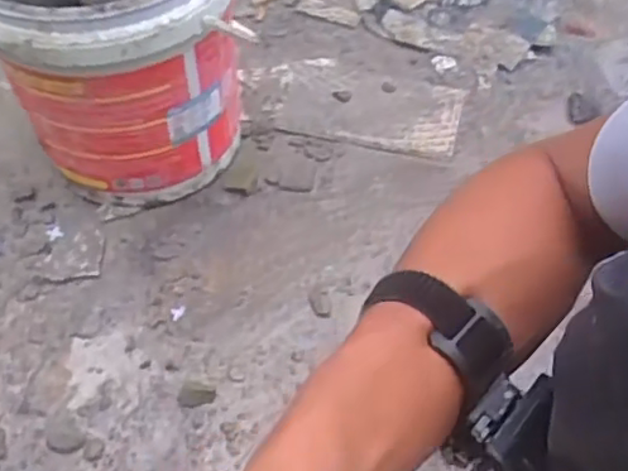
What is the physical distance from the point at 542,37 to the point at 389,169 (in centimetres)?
29.8

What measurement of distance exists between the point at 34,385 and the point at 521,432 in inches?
21.67

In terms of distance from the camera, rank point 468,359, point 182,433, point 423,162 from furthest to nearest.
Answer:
point 423,162 > point 182,433 > point 468,359

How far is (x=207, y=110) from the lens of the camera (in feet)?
2.57

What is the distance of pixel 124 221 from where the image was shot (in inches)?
32.87

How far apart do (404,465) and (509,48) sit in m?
0.80

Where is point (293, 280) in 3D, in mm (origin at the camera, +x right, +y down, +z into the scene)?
(-21, 49, 785)

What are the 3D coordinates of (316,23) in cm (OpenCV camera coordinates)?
(0.4, -29.1, 101.6)

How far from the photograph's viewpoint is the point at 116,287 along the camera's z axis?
786 mm

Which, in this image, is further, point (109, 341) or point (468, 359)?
point (109, 341)

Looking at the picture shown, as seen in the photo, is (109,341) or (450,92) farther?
(450,92)

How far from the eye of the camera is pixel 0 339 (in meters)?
0.75

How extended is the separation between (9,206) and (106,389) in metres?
0.27

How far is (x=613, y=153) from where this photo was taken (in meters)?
0.32

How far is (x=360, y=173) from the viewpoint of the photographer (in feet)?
2.86

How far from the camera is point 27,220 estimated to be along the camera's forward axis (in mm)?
841

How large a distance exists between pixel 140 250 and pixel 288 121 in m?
0.25

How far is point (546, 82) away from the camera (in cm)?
94.0

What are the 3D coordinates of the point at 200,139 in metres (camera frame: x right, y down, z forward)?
(-0.123, -0.103, 0.802)

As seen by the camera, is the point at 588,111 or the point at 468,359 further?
the point at 588,111

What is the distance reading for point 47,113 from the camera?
74.2 centimetres

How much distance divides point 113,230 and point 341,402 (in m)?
0.61

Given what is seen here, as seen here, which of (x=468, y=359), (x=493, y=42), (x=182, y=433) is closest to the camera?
(x=468, y=359)
